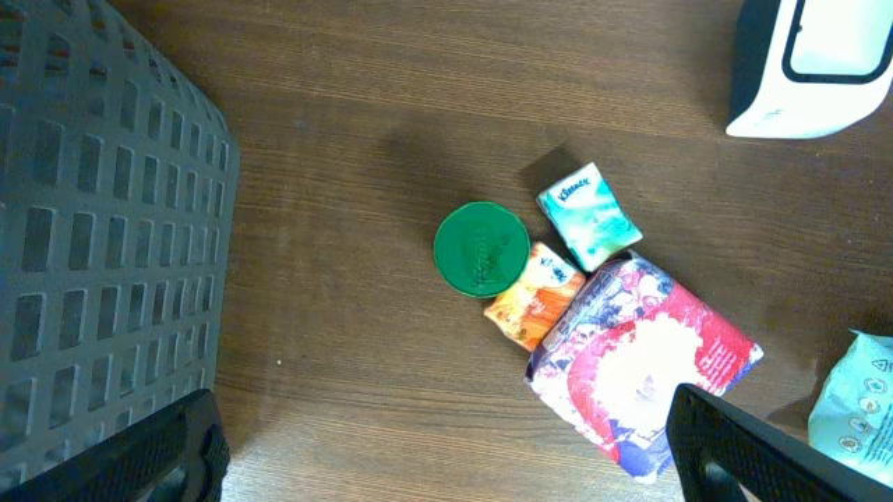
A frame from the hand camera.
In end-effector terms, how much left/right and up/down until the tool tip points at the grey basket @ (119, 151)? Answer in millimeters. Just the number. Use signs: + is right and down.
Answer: [-175, -16]
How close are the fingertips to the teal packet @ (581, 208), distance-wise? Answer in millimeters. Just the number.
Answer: 294
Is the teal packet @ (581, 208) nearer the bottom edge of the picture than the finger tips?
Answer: no
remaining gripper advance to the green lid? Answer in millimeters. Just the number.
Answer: 211
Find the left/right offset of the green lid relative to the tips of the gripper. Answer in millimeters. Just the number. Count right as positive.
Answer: +23
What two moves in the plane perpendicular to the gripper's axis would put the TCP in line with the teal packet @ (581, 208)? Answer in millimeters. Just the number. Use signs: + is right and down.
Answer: [+105, +55]
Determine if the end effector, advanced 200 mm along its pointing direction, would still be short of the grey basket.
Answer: no
